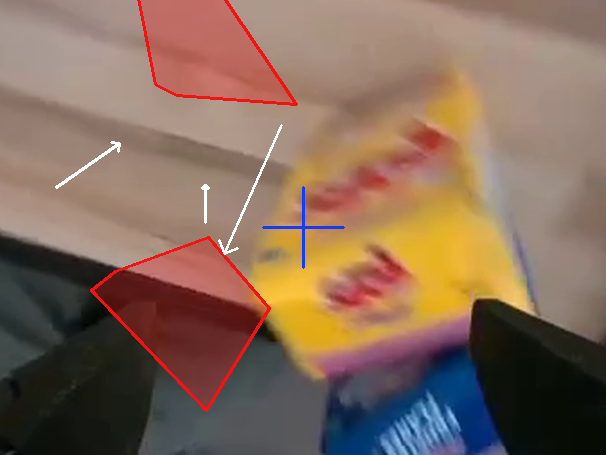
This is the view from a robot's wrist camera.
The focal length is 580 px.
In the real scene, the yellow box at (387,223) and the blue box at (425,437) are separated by 7.3 centimetres, point to point.
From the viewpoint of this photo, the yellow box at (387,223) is 15.4 centimetres away.
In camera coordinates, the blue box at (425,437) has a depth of 18.2 centimetres.
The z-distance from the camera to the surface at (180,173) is 29.5 centimetres.
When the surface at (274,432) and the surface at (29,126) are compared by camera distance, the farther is the surface at (274,432).
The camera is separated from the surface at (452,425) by 17.7 centimetres.
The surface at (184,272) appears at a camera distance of 33.0 centimetres.
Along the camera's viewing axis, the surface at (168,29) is 25.5 centimetres out.
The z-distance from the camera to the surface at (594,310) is 29.5 centimetres.
